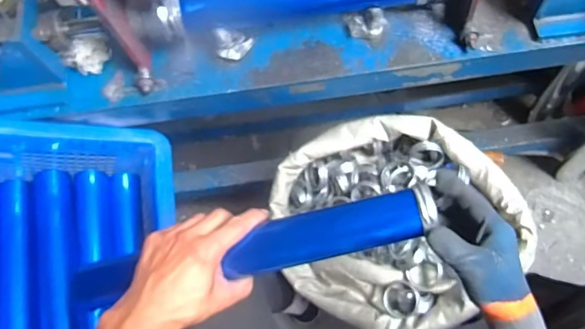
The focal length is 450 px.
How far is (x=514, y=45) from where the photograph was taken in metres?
0.64

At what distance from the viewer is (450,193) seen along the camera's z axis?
432mm

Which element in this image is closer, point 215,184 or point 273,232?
point 273,232

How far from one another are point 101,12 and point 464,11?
47.8 centimetres

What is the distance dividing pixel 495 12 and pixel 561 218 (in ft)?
1.89

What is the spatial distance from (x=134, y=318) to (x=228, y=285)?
0.09 meters

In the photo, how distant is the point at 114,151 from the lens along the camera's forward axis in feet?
2.53

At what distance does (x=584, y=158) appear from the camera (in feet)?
3.09

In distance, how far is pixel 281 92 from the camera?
0.70 metres

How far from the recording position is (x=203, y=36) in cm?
70.6

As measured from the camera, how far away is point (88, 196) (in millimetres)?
815

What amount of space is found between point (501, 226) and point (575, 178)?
752mm

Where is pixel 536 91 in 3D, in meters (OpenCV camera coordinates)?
(0.584, -0.176, 1.018)

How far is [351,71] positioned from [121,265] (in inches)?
15.75

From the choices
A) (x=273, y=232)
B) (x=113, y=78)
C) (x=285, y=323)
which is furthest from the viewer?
(x=285, y=323)

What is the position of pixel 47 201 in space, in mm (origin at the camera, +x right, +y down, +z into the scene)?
(-395, 63, 797)

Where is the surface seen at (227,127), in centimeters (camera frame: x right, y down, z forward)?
(-15.4, -8.8, 114.2)

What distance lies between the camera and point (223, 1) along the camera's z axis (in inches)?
27.50

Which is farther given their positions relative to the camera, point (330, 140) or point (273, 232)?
point (330, 140)

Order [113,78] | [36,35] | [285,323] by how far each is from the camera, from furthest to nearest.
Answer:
1. [285,323]
2. [113,78]
3. [36,35]

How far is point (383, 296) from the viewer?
2.405 feet

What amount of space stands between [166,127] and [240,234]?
72.0 cm

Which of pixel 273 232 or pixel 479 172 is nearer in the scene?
pixel 273 232
